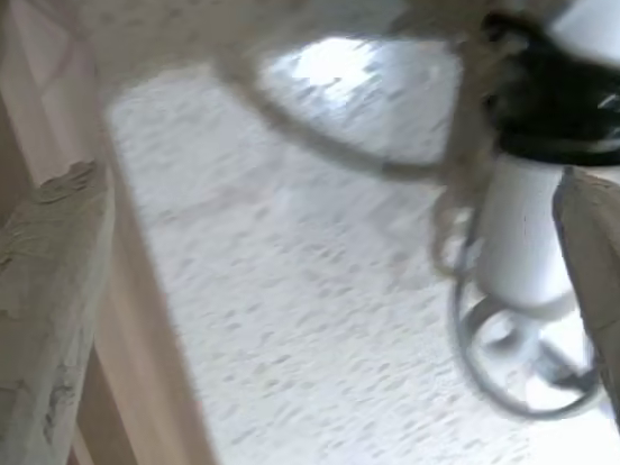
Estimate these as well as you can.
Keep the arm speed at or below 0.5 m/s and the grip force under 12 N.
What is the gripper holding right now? Nothing, it looks empty.
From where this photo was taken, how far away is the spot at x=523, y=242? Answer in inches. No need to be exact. 8
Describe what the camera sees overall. The view looks onto a pale speckled surface with a bright reflection near the top and a wooden-looking edge along the left. On the right is a blurry white cylindrical object with a black part at its upper end, with a thin grey cord or loop curving around its lower end. Worn gripper fingers show at the left and right sides of the picture.
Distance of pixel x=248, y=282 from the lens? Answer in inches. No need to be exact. 10
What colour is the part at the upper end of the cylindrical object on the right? It is black.
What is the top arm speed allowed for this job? The top arm speed allowed is 0.5 m/s.
